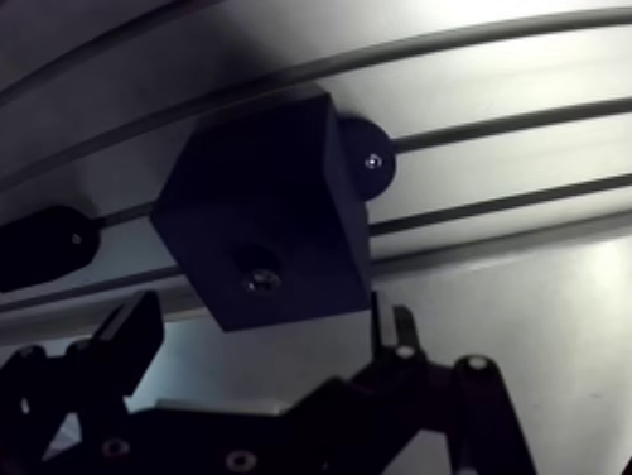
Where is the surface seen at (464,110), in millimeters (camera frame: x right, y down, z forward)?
(71, -62, 221)

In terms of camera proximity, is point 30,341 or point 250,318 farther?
point 30,341

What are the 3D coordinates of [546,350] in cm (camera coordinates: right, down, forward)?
(17.1, 8.4, 32.4)

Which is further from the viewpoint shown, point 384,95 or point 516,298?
point 516,298

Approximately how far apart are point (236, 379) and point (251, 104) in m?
0.234

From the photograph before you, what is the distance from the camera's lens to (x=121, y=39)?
0.684ft

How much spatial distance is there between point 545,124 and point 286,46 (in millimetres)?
134

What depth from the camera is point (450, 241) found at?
27.6 centimetres

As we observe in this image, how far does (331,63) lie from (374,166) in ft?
0.176

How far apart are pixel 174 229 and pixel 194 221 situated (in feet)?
0.033

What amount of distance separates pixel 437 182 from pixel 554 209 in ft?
0.244

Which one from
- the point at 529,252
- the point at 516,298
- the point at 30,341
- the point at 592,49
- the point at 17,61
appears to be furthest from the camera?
the point at 30,341

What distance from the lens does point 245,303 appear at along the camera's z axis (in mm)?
215

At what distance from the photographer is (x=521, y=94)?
0.694ft

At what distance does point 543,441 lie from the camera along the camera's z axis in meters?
0.422

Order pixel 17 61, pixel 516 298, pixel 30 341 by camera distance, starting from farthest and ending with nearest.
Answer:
1. pixel 30 341
2. pixel 516 298
3. pixel 17 61

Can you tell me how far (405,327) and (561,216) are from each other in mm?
168

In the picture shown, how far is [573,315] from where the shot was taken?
0.978 feet

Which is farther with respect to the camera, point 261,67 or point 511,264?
point 511,264

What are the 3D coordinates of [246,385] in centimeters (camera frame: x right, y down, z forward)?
(-5.8, 12.1, 38.1)

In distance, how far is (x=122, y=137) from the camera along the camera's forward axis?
24.7cm

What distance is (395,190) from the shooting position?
10.06 inches

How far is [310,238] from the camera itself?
0.188m
